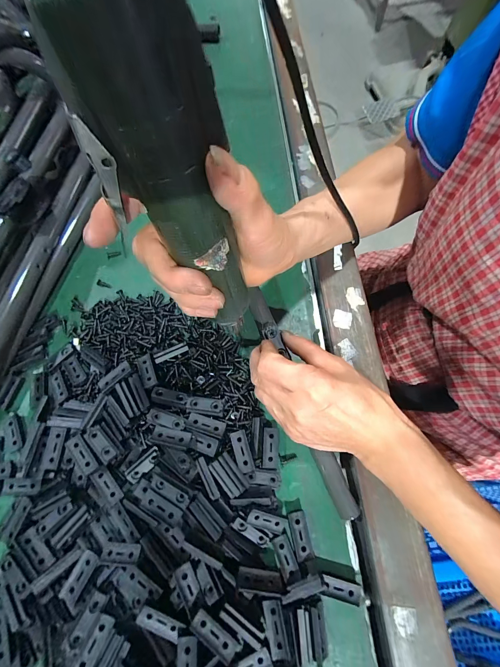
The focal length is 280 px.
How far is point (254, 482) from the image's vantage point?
0.25 m

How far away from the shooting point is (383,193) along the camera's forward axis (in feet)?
0.89

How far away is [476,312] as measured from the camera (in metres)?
0.23

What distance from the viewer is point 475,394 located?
0.883 feet

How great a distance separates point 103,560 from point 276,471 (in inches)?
6.08

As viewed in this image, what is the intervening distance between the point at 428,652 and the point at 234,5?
80.1 centimetres

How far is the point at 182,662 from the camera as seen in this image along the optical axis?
19.6 centimetres

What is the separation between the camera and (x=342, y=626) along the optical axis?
22.2cm

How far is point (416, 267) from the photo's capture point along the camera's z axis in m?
0.31

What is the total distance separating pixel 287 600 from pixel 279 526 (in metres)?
0.05

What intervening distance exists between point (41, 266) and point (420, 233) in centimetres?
41.3

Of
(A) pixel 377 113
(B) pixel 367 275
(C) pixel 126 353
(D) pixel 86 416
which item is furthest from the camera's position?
(A) pixel 377 113

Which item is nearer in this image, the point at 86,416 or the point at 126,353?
the point at 86,416

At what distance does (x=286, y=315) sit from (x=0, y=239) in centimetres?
30.4

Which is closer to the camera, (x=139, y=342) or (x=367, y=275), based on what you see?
(x=139, y=342)

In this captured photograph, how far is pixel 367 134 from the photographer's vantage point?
1570 millimetres

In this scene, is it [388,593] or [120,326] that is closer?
[388,593]

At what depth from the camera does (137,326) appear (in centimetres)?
30.7

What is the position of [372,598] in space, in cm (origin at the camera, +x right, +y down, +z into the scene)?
(10.4, 22.4, 23.7)

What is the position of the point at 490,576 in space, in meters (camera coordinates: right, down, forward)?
(0.168, 0.169, 0.195)

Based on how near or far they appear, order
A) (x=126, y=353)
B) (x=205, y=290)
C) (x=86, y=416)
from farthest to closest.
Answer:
(x=126, y=353)
(x=86, y=416)
(x=205, y=290)

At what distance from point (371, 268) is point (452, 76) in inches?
11.00

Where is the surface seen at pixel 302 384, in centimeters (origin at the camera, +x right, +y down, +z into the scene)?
(3.8, 3.7, 20.2)
